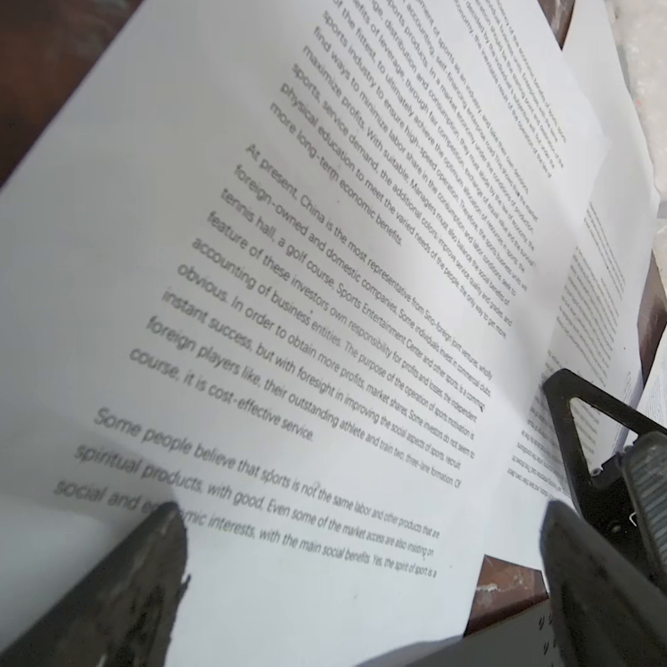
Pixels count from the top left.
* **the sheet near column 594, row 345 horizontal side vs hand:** Right
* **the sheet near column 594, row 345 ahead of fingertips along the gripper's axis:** 17.8 centimetres
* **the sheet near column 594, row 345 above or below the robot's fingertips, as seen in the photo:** Above
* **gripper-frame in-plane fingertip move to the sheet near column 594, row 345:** Right by 16.1 centimetres; down by 7.9 centimetres
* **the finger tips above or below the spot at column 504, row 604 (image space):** Above
